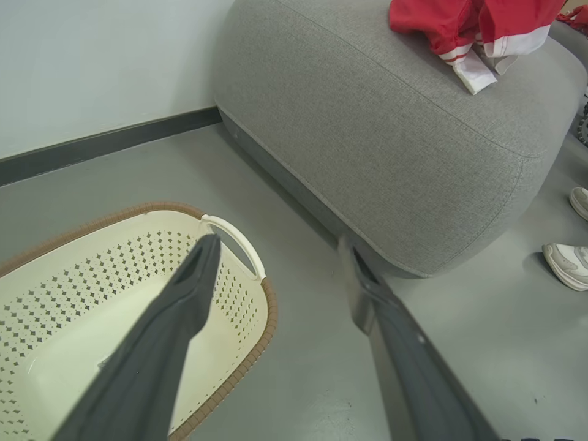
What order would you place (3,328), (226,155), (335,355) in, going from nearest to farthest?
(3,328)
(335,355)
(226,155)

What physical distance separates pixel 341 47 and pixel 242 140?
0.855 ft

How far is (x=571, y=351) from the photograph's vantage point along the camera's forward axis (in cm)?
62.9

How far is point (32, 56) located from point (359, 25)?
46.7 centimetres

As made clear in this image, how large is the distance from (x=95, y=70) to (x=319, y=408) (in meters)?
0.641

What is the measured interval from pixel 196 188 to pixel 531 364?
75.4cm

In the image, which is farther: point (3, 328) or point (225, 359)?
point (225, 359)

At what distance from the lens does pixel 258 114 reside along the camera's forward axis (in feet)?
1.733

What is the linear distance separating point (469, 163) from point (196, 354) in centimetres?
43.3

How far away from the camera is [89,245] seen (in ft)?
1.084

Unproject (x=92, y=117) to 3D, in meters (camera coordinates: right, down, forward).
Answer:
(-0.367, -0.189, 0.523)

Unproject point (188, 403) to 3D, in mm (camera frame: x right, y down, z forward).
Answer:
(-134, 236, 360)

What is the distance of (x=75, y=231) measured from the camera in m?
0.307

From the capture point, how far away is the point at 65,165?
1.741 ft

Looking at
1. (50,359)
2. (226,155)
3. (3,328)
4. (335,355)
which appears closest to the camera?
(3,328)

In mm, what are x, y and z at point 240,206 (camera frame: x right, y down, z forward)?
(-108, -27, 605)

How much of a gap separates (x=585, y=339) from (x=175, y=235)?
0.898m

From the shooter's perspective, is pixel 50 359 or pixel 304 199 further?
pixel 304 199

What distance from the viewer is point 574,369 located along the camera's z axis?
603 mm

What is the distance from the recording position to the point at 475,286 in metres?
0.665

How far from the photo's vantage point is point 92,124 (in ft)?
1.744

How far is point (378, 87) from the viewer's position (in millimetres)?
396

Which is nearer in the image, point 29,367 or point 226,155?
point 29,367
